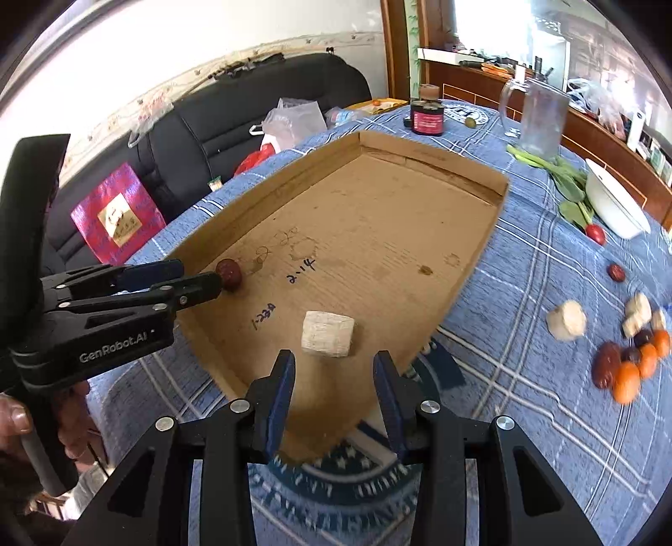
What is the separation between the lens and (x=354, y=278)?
0.651ft

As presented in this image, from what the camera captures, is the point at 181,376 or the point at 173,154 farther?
the point at 173,154

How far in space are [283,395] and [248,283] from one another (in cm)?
13.8

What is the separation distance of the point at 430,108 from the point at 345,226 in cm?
27.8

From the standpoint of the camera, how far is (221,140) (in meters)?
0.838

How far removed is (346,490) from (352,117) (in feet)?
3.462

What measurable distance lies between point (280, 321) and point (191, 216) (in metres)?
0.199

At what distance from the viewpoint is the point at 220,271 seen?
202mm

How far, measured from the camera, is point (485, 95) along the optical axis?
657 millimetres

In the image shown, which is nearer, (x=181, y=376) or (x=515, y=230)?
(x=181, y=376)

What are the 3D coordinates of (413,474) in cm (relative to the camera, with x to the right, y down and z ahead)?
(4.8, 10.8, 11.7)

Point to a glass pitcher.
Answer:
[539, 121]

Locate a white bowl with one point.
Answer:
[613, 206]

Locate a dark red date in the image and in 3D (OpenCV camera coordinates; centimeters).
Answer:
[229,273], at (-8.4, -1.4, 20.0)

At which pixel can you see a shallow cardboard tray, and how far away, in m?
(268,197), 0.253 m

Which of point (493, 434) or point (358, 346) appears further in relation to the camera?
point (358, 346)

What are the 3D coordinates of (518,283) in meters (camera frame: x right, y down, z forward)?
(0.158, -0.006, 0.177)

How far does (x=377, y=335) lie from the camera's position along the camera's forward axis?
0.557 ft

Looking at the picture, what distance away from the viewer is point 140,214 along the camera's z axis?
69.8 centimetres

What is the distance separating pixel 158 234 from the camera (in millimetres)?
267

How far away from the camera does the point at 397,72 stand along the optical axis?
1008mm
